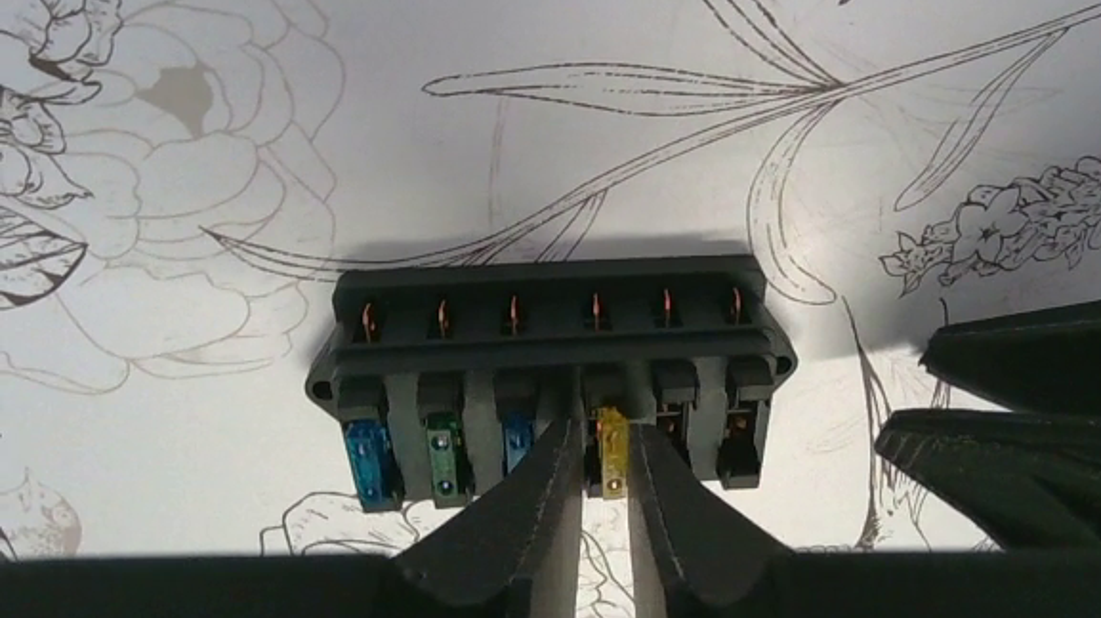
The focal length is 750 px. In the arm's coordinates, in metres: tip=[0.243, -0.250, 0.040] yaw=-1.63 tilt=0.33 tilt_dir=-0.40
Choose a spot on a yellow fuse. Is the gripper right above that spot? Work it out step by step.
Yellow fuse: pixel (613, 424)
Spot straight below the gripper: (579, 426)
Gap right in the picture ≈ 0.007 m
Gap up in the picture ≈ 0.000 m
Picture right, in the arm's axes = (cos(yaw), sin(yaw)) = (cos(-1.63), sin(-1.63)) = (-0.059, -0.998)
Picture up, in the arm's axes = (-sin(yaw), cos(yaw)) = (0.998, -0.059)
Move = gap right × picture right + gap up × picture up = 0.007 × (-0.059, -0.998) + 0.000 × (0.998, -0.059) = (0.000, -0.007) m
Target = tip + move = (0.243, -0.250) + (0.000, -0.007) = (0.243, -0.257) m
Length of the move = √(0.000² + (-0.007)²) = 0.007 m
Lined up (within 0.02 m)? 0.007 < 0.02, so yes
